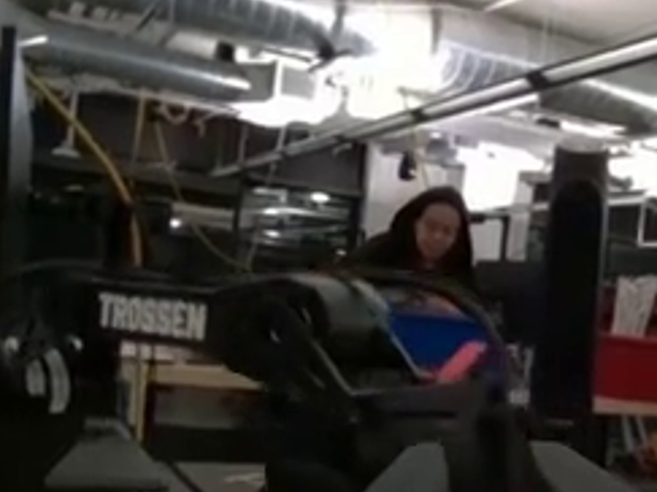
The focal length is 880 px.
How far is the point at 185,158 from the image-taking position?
5781 millimetres

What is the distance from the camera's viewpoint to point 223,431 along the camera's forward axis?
3.153 meters

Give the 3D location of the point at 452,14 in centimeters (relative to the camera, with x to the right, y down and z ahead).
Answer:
(68.7, -124.2, 487.2)

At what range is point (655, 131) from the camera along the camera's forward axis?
527.7cm

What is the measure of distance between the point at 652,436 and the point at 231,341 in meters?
3.073

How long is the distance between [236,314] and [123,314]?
11.8cm

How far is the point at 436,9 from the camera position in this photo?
483.5 centimetres

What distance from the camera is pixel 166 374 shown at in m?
2.415

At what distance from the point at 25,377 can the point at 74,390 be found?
0.039 metres

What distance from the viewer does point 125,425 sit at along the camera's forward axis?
4.726 ft

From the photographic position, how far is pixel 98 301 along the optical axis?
0.571 m

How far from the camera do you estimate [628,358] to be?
2.766 m

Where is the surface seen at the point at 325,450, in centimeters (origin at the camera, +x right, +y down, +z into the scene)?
(-0.1, 10.1, 43.0)

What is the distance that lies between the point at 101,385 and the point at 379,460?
0.954ft

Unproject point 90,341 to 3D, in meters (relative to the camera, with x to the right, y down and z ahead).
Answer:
(-0.156, 0.065, 0.593)

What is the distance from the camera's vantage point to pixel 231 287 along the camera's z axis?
474 mm

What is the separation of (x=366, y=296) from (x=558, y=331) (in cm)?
146.1
